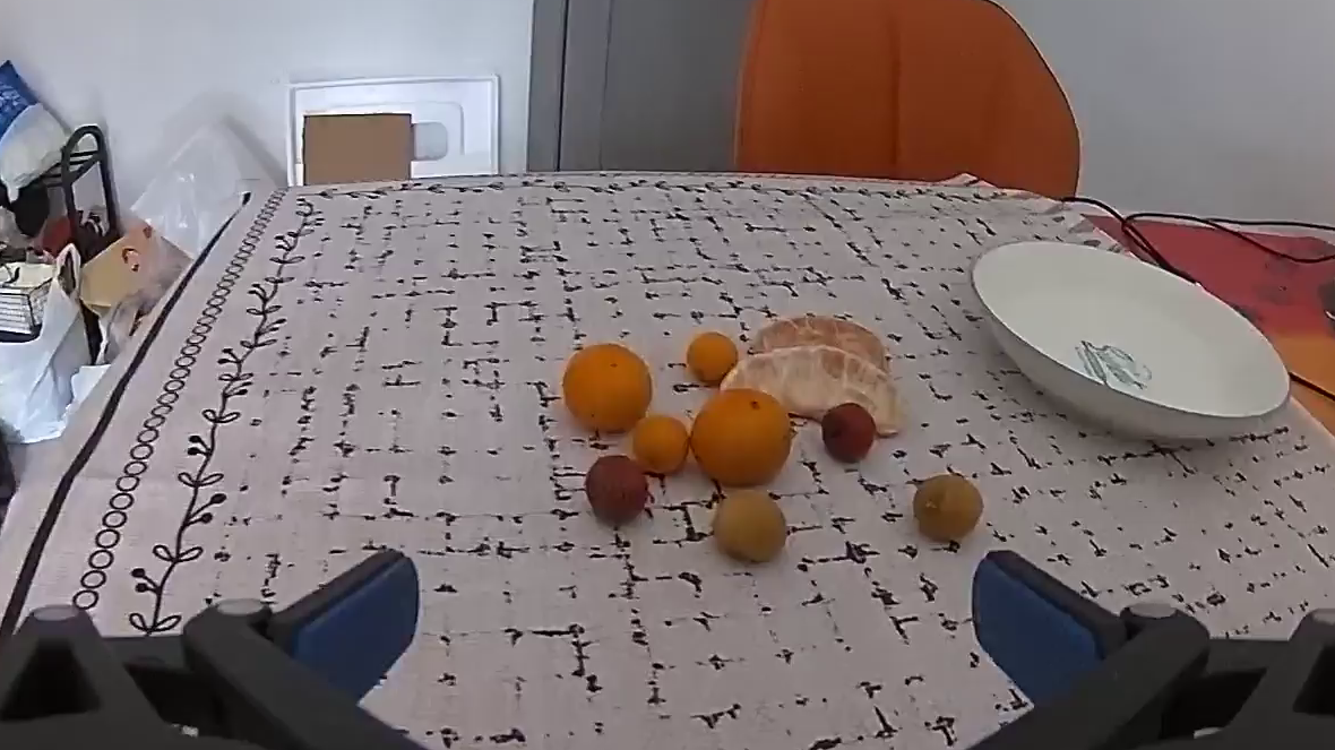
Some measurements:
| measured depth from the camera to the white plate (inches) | 19.0 |
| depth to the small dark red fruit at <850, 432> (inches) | 14.2 |
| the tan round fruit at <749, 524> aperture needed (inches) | 1.0 |
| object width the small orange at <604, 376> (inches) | 1.5 |
